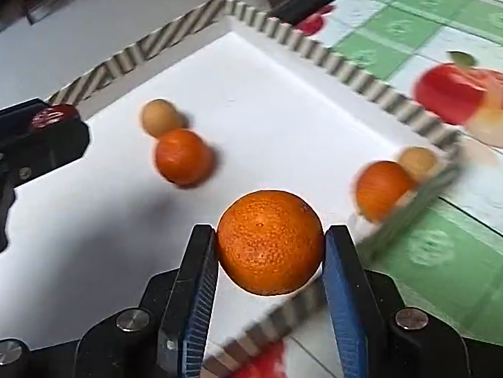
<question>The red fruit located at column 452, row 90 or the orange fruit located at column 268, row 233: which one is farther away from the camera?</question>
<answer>red fruit</answer>
